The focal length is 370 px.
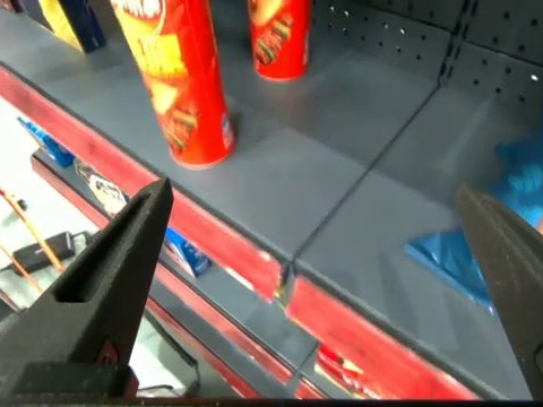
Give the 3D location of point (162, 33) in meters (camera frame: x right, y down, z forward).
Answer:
(-0.072, -0.114, 0.254)

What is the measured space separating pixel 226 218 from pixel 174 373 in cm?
93.8

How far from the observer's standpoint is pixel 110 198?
0.77 metres

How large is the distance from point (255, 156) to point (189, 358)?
2.904 ft

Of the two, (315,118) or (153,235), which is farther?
(315,118)

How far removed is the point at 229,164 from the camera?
0.37 m

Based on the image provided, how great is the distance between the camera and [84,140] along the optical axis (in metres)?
0.43

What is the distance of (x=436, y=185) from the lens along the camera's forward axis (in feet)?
1.11

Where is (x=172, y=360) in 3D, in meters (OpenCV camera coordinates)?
(-0.289, 0.463, 1.119)

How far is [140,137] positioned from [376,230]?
26.0 centimetres

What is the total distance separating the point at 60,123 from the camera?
445mm

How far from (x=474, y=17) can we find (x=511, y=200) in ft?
0.74

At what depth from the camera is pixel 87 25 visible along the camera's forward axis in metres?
0.48

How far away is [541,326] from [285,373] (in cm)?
64.7

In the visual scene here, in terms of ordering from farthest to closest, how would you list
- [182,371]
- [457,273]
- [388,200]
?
[182,371] > [388,200] > [457,273]

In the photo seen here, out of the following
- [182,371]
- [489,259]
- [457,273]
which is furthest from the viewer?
[182,371]

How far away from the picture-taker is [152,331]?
1.17 meters

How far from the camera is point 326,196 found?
33.9 cm

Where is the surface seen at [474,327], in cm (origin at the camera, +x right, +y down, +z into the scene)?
(14.7, 9.0, 26.1)

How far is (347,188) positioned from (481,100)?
20.1 cm

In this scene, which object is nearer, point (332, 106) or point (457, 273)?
point (457, 273)

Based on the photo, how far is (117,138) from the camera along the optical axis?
0.40 meters

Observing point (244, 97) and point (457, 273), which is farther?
point (244, 97)
